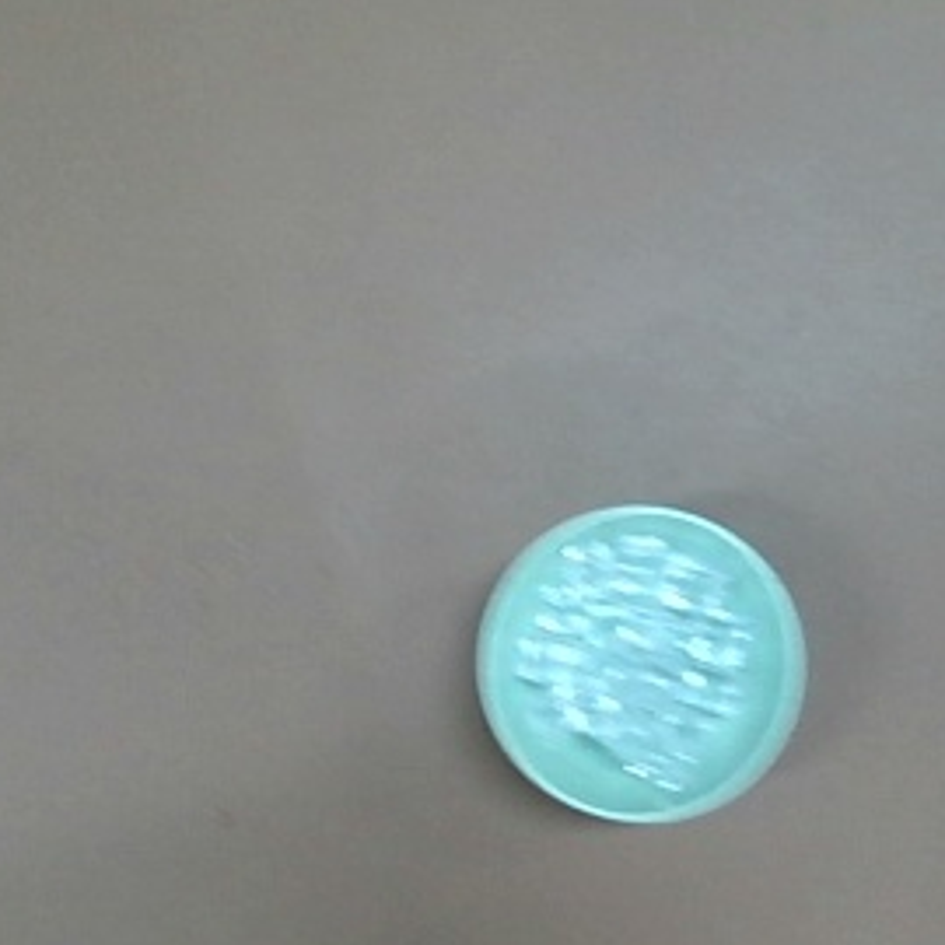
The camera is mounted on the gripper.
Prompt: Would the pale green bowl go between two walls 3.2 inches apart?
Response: no

